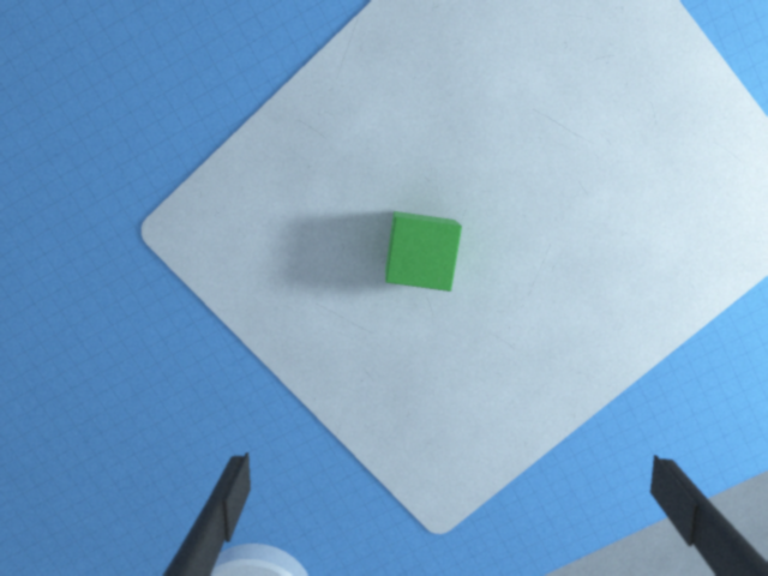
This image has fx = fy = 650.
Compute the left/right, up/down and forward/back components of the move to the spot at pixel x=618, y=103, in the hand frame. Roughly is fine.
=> Should be 14 cm right, 9 cm up and 32 cm forward.
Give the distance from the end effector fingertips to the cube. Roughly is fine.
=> The gap is 27 cm.
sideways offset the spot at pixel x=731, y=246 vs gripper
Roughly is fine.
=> Estimate: 22 cm right.
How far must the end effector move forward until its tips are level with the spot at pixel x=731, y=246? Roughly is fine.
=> Approximately 32 cm.
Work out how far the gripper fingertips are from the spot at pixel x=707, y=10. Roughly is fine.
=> Around 40 cm to the spot at pixel x=707, y=10.
